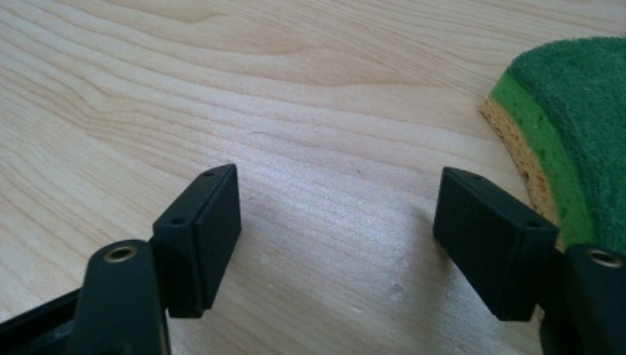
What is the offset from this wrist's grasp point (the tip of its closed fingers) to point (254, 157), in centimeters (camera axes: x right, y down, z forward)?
(-3.0, -1.6, 0.4)

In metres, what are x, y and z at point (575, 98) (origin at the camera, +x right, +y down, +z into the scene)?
(0.080, -0.024, 0.096)

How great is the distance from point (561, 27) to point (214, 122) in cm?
17.0

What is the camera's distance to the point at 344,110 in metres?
0.128

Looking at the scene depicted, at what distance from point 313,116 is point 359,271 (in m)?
0.061

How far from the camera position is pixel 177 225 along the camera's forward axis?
0.063 metres

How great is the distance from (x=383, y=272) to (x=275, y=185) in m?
0.045

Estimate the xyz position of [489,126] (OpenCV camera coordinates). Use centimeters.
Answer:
(7.0, -2.0, 12.5)

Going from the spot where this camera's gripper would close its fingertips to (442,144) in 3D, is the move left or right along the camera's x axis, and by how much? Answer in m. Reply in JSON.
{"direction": "right", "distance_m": 0.040}

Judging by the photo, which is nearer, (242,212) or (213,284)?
(213,284)

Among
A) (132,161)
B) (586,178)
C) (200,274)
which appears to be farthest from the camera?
(132,161)

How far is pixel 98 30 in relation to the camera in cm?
15.0

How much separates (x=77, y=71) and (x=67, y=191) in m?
0.060

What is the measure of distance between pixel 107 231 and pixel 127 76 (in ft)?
0.230

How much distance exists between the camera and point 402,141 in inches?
4.76

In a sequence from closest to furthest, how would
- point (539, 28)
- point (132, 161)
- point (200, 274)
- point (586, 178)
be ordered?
point (200, 274) < point (586, 178) < point (132, 161) < point (539, 28)

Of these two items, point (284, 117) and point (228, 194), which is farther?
point (284, 117)

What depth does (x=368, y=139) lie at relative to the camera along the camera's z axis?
121mm

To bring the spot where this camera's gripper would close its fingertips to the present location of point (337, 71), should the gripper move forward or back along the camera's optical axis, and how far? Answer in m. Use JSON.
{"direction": "forward", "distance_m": 0.025}

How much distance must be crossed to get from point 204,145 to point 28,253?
6.3cm

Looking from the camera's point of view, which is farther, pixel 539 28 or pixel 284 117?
pixel 539 28

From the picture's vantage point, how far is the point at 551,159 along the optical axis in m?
0.098

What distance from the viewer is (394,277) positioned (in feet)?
0.319

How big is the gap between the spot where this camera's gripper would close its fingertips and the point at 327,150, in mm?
20

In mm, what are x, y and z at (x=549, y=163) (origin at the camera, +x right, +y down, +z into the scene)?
(74, -5, 99)

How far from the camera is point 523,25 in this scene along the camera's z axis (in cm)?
15.5

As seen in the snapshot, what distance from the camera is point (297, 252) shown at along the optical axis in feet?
0.330
